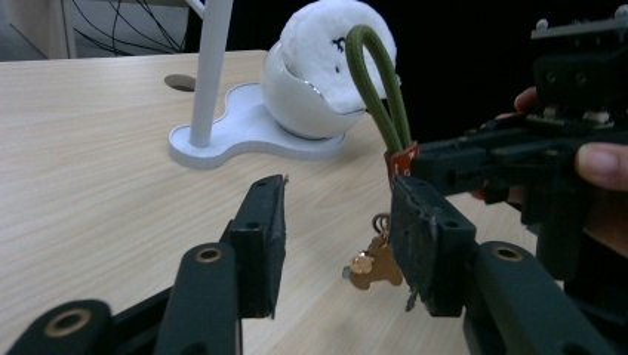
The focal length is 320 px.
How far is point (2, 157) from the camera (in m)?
0.25
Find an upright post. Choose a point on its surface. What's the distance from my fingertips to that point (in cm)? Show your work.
Where the fingertips would meet: pixel (341, 198), depth ≈ 11.4 cm
Upright post: pixel (211, 67), depth ≈ 27.1 cm
Ahead = object depth - fingertip depth = 27.1 - 11.4 = 15.7 cm
Right of the fingertips ≈ -9.7 cm
Down from the fingertips ≈ -10.1 cm
Straight-line distance = √(ahead² + right² + down²) = √(15.7² + (-9.7)² + (-10.1)²) = 21.0 cm
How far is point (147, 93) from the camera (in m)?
0.39
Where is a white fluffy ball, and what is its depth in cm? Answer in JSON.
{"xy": [326, 51], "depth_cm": 35.3}
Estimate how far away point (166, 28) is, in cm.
190.3
